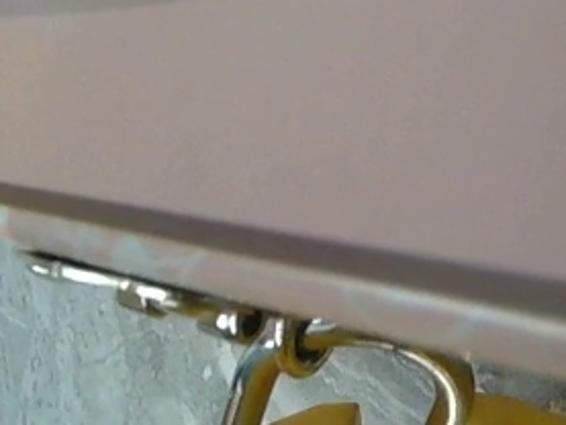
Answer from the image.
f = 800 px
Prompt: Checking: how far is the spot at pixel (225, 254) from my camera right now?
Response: 4.7 cm

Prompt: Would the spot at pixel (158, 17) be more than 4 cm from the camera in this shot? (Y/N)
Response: Y

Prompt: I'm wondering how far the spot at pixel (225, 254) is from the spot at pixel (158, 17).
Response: 1.6 cm

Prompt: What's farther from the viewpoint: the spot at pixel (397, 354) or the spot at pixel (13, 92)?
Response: The spot at pixel (397, 354)

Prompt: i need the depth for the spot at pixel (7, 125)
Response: 6.3 cm

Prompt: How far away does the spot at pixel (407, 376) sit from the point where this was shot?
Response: 13.3 cm

